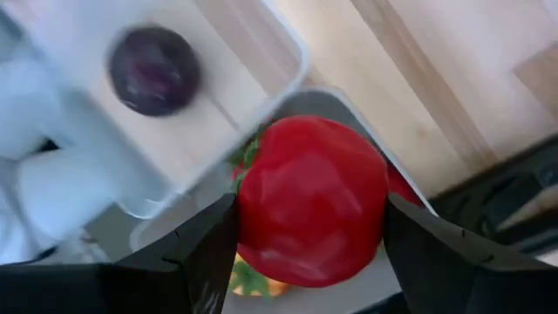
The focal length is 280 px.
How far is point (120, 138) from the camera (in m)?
0.271
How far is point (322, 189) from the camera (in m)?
0.091
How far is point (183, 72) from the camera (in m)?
0.203
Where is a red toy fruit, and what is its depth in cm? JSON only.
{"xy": [311, 200], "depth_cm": 9.1}
